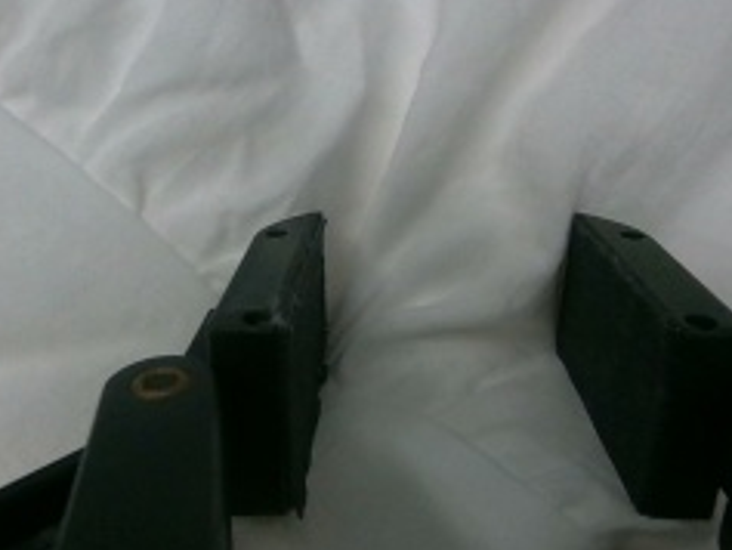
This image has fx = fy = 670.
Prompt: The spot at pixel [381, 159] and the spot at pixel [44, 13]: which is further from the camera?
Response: spot at pixel [44, 13]

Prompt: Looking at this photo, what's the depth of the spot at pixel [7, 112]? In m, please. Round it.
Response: 0.16

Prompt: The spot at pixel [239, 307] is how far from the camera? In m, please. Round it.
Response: 0.08

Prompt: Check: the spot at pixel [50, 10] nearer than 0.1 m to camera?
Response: No

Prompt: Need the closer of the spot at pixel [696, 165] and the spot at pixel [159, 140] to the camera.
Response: spot at pixel [696, 165]

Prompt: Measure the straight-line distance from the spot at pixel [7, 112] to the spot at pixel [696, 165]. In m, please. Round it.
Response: 0.15

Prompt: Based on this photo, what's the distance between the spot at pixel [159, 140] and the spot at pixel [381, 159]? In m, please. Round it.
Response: 0.05

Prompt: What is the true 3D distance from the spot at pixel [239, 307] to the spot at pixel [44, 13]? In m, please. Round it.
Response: 0.12

